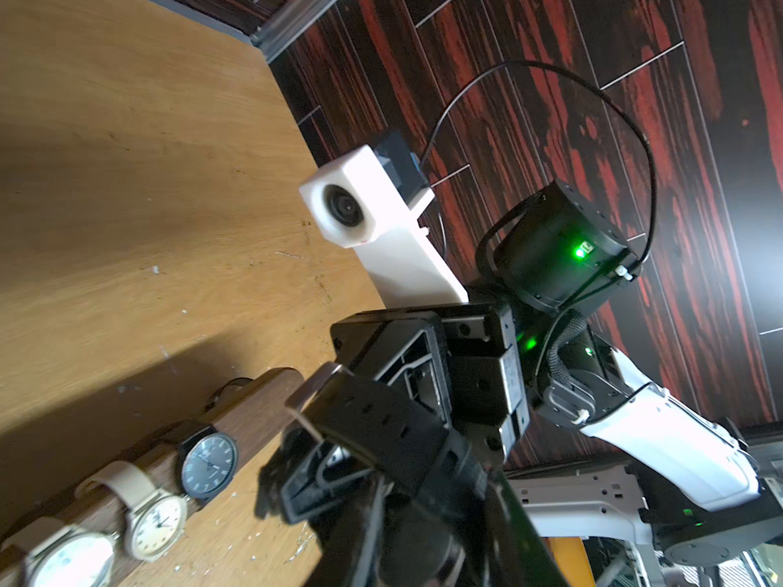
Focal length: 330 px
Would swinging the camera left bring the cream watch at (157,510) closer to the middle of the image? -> yes
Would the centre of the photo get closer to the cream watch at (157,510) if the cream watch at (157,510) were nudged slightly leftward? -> no
